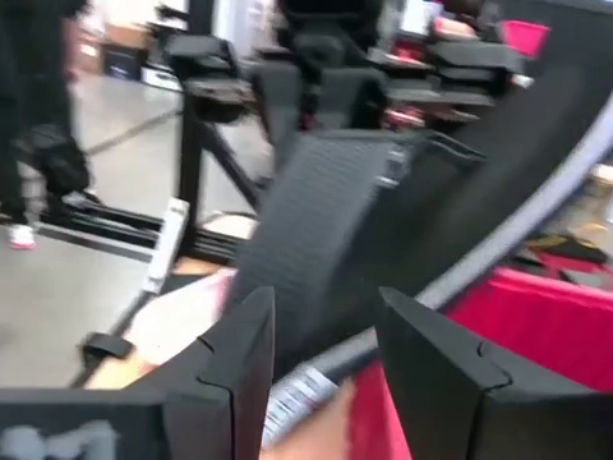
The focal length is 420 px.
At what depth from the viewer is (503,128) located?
19.6 cm

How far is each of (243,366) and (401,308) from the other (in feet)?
0.13

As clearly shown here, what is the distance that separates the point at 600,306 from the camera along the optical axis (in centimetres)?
43.8

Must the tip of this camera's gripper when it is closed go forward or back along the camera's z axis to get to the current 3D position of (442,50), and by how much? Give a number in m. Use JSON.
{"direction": "forward", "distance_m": 0.097}

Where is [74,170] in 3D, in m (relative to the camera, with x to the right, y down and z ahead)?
(-0.396, -0.101, 0.681)

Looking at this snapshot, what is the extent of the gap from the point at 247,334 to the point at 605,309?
0.48m

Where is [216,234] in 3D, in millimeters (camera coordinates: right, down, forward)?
(-164, 8, 742)

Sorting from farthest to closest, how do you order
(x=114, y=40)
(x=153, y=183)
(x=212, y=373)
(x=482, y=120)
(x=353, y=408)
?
1. (x=114, y=40)
2. (x=153, y=183)
3. (x=353, y=408)
4. (x=482, y=120)
5. (x=212, y=373)

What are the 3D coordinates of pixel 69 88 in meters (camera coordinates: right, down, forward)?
(-0.386, -0.230, 0.647)

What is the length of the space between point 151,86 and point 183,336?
17.531ft

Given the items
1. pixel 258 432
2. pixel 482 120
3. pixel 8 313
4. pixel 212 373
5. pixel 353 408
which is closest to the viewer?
pixel 212 373

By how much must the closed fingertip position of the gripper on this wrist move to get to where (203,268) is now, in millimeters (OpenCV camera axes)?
(-175, 46, 567)

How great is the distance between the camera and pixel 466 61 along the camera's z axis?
0.20 meters

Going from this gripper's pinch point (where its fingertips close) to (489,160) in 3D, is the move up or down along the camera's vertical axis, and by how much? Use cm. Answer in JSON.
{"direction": "up", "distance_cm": 4.9}

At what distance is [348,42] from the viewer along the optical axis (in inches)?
8.73

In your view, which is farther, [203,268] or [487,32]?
[203,268]

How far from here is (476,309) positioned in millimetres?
453

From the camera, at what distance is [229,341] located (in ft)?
0.23

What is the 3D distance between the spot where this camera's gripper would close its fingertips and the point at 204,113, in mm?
206

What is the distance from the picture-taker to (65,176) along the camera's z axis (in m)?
0.67

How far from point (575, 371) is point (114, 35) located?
554.6cm

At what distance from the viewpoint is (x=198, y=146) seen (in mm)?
601

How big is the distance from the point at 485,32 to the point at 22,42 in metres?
0.64

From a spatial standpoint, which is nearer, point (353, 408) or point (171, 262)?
point (353, 408)

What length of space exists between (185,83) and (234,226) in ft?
1.77

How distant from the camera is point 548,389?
59 millimetres

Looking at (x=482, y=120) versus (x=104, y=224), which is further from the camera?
(x=104, y=224)
